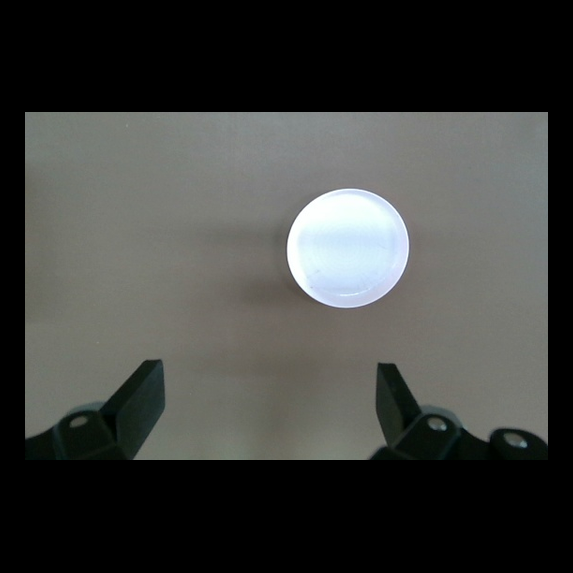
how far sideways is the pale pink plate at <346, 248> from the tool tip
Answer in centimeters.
9.1 centimeters right.
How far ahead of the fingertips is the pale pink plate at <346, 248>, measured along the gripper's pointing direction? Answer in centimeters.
Approx. 39.9 centimeters.
